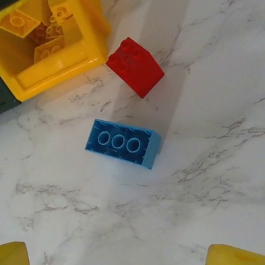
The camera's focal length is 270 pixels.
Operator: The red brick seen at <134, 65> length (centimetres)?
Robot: 5 centimetres.
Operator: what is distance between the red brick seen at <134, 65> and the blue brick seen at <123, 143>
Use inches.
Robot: 3 inches.
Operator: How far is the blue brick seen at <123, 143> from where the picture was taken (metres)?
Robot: 0.23 metres.
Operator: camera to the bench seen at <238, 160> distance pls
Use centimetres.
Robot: 20 centimetres.
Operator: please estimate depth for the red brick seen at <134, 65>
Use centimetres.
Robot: 22 centimetres.
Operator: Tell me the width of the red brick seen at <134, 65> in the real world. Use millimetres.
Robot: 31 millimetres.
